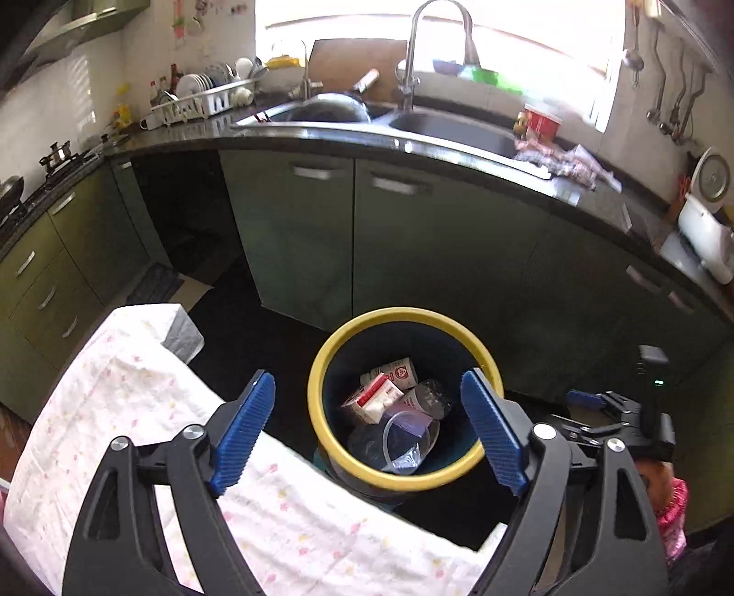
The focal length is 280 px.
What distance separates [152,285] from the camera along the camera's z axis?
1.26 meters

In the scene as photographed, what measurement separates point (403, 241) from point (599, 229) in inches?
17.26

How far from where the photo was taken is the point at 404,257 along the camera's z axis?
26.08 inches

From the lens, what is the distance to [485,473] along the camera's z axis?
0.77 metres

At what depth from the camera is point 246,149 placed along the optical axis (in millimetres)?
579

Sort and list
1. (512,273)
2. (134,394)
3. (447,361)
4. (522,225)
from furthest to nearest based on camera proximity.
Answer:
(512,273), (522,225), (447,361), (134,394)

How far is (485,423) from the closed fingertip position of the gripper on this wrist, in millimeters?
61

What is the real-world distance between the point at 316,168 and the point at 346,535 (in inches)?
24.64

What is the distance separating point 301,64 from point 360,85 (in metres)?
0.37

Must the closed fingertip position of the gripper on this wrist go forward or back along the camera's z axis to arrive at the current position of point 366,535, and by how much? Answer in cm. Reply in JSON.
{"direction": "forward", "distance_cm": 4.0}

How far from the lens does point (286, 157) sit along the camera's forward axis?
569 millimetres

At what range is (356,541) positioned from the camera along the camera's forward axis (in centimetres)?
16.7

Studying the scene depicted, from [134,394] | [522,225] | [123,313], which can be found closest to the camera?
[134,394]

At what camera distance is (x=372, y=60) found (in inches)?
28.50

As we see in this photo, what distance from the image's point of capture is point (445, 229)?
1.851ft

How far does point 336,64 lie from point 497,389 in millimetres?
1113

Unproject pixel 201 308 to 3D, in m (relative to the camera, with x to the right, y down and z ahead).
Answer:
(-0.771, 0.030, 1.175)

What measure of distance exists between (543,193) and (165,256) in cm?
155.8

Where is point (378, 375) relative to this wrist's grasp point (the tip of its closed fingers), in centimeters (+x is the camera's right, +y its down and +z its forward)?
(2.1, 7.1, 26.3)

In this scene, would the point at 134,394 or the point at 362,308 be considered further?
the point at 362,308

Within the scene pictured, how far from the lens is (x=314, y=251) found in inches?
30.12

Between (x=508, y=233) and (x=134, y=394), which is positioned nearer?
(x=134, y=394)

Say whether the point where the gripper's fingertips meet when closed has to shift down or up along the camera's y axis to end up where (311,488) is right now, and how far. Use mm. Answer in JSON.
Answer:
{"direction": "down", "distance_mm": 122}

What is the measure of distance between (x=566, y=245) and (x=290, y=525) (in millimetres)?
631

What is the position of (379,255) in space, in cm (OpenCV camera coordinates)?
(3.8, -11.5, 69.1)

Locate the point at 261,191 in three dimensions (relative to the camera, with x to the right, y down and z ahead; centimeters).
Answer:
(-27.2, -29.2, 66.9)
